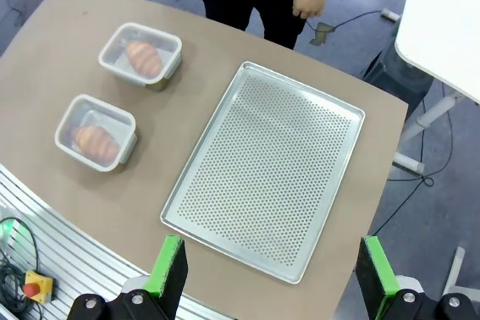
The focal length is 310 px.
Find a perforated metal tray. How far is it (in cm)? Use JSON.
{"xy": [255, 190], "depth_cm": 62.0}
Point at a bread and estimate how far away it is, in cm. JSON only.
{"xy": [144, 57], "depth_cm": 69.1}
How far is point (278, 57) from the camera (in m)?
0.709
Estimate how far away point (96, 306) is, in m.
0.091
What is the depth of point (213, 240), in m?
0.587
